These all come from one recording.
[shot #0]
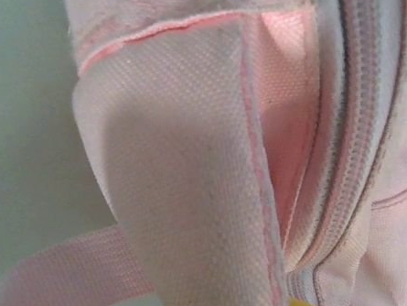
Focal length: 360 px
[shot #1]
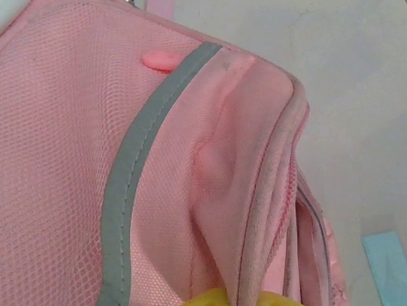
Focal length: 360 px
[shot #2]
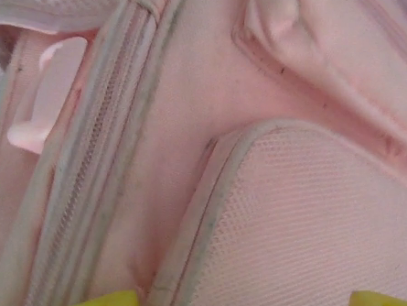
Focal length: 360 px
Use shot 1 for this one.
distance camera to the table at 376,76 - 48.1 cm
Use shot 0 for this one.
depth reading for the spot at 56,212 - 16.6 cm
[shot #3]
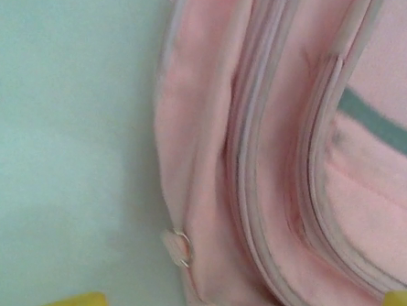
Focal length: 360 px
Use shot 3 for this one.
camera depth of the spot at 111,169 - 16.7 cm
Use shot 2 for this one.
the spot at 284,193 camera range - 11.5 cm
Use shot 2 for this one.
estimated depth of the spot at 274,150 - 11.2 cm
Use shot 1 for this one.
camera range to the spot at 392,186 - 39.9 cm
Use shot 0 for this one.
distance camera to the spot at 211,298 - 6.4 cm
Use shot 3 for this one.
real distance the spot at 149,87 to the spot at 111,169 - 4.5 cm
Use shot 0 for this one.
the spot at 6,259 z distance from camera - 15.0 cm
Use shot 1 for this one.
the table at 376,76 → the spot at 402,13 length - 20.3 cm
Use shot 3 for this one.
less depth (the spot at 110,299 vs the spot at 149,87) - The spot at 110,299
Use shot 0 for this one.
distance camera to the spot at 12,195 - 15.5 cm
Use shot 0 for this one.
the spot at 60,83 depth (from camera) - 17.6 cm
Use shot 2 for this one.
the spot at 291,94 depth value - 13.2 cm
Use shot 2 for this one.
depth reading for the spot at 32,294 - 8.7 cm
